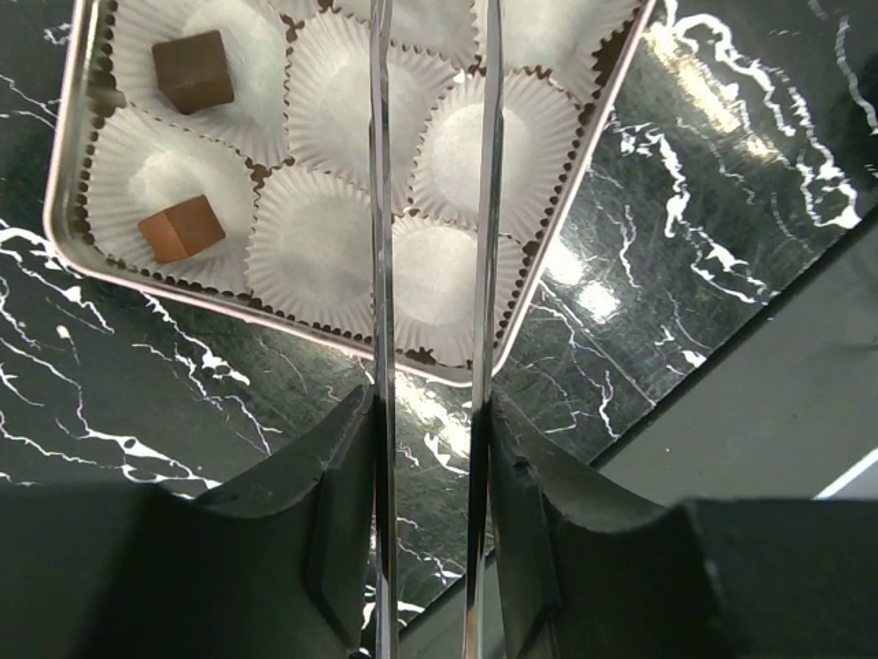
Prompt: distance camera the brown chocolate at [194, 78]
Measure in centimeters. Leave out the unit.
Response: 20.9

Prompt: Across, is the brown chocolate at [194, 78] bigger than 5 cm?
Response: No.

